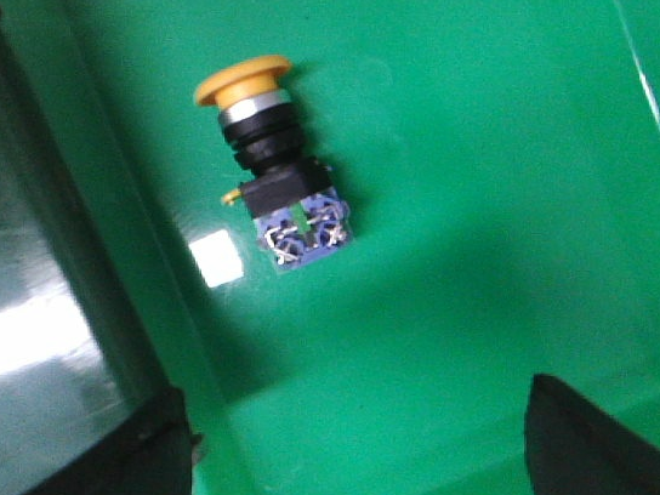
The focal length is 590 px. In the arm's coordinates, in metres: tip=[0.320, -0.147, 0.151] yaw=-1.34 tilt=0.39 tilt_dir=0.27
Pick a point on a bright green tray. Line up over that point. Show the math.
Bright green tray: pixel (535, 151)
Spot straight below the gripper: (367, 350)
Gap right in the image ≈ 0.075 m
Gap up in the image ≈ 0.084 m
Image right, in the arm's axes = (cos(yaw), sin(yaw)) = (cos(-1.34), sin(-1.34)) = (0.229, -0.973)
Image up, in the arm's axes = (-sin(yaw), cos(yaw)) = (0.973, 0.229)
Move = gap right × image right + gap up × image up = 0.075 × (0.229, -0.973) + 0.084 × (0.973, 0.229) = (0.099, -0.054) m
Goal = tip + move = (0.320, -0.147) + (0.099, -0.054) = (0.419, -0.201) m
Distance to move = √(0.099² + (-0.054)²) = 0.113 m
Lined up before the move (within 0.02 m)? 0.113 ≥ 0.02, so no
